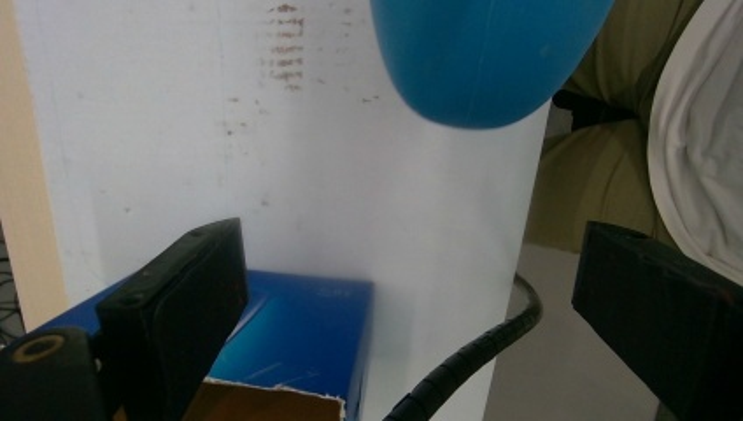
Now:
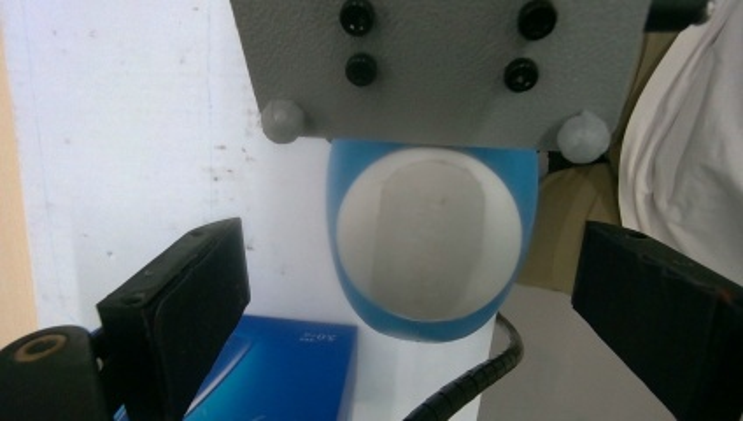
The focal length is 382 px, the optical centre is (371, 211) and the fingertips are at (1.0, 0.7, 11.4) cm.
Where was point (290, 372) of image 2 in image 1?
[306, 325]
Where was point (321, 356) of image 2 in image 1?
[336, 314]
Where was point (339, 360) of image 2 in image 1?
[354, 319]
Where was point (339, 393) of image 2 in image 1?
[353, 351]
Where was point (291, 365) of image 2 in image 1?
[307, 318]
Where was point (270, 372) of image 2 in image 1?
[287, 324]
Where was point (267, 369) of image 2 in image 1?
[283, 321]
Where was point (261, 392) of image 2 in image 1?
[278, 342]
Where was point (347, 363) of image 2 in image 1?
[363, 322]
